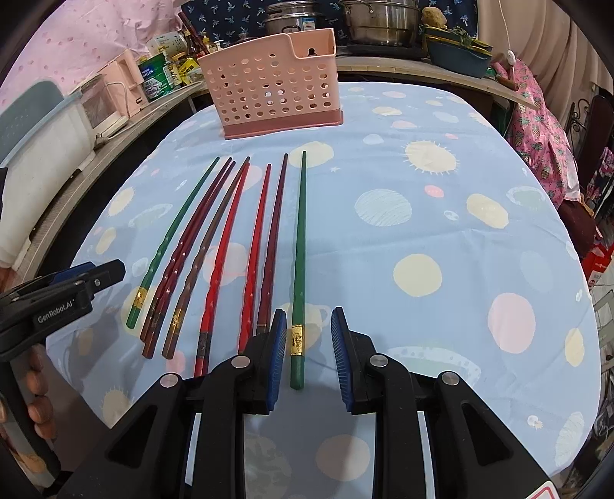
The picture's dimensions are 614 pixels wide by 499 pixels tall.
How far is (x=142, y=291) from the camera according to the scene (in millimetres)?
181

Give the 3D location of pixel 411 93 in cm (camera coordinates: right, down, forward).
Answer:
(21.4, -34.1, 37.3)

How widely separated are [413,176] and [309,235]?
123 millimetres

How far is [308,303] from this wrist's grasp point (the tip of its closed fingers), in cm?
2.7

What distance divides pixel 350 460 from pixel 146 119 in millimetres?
658

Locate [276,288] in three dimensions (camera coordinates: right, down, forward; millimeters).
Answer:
(-23, 22, 166)

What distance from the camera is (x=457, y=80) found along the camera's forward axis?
0.41 metres

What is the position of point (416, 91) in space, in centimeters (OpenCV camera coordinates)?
(23.4, -36.1, 38.2)

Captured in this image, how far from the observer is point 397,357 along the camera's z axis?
0.12 meters

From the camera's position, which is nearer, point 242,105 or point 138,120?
point 242,105

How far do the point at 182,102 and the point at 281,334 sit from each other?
768 millimetres

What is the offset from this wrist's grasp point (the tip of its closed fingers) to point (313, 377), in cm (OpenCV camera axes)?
(0.2, 3.4, -0.2)

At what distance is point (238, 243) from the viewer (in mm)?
196

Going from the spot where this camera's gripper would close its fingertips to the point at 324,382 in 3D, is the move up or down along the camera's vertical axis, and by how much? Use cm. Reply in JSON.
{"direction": "down", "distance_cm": 3.6}

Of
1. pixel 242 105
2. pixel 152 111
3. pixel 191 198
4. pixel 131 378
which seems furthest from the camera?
pixel 152 111

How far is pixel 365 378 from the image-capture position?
7.2 centimetres

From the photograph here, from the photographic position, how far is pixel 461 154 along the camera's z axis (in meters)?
0.23

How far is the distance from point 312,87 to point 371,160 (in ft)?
0.44

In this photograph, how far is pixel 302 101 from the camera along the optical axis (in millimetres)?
270

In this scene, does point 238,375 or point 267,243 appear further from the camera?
point 267,243

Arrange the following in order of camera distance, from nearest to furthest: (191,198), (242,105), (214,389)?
(214,389) → (191,198) → (242,105)

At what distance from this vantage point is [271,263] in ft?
0.57

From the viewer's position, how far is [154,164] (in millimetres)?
340

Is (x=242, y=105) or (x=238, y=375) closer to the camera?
(x=238, y=375)

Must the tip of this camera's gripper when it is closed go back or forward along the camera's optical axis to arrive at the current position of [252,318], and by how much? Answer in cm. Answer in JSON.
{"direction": "forward", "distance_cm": 2.6}

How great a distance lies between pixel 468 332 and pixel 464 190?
0.469 ft

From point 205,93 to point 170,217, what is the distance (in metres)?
0.60
